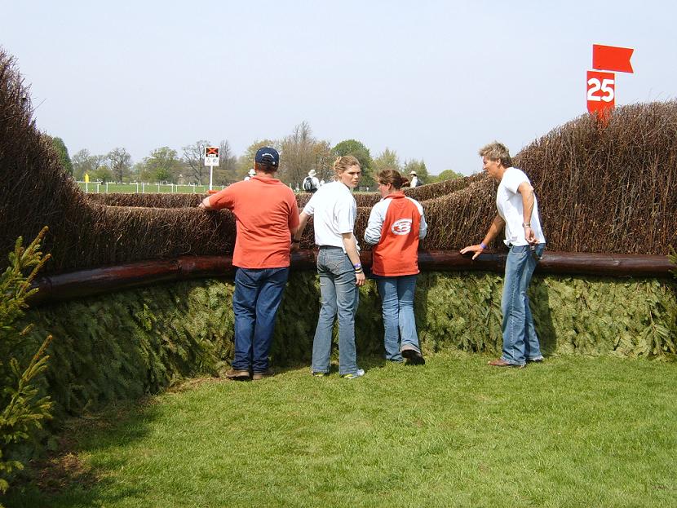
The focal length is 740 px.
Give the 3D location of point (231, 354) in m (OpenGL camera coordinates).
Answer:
(-0.96, -0.90, -6.65)

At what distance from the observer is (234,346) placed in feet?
21.9

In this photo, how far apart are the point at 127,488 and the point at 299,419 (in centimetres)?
163

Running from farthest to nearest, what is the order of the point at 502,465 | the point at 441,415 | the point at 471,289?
the point at 471,289 → the point at 441,415 → the point at 502,465

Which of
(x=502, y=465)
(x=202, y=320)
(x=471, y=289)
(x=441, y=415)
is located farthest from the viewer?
(x=471, y=289)

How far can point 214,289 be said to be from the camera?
6.64 meters

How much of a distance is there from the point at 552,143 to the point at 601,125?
0.53 meters

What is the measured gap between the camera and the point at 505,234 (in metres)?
7.61

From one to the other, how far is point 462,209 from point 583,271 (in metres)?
1.41

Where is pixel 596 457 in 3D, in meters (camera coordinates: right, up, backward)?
(1.58, -1.25, -4.54)

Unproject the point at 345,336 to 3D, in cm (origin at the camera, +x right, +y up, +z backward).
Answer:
(6, -74, -664)

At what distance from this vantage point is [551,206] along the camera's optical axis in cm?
790

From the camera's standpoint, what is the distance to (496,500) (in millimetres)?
3975

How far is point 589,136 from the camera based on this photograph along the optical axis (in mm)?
7852

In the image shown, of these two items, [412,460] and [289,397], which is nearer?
[412,460]

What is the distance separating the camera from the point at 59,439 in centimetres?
475

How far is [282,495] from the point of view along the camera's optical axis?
404 centimetres

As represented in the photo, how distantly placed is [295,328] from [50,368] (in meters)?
2.67

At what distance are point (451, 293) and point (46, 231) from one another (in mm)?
4106

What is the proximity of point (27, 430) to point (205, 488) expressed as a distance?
109 cm

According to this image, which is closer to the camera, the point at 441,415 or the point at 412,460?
the point at 412,460

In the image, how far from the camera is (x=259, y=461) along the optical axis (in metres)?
4.55

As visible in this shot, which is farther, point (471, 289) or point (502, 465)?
point (471, 289)
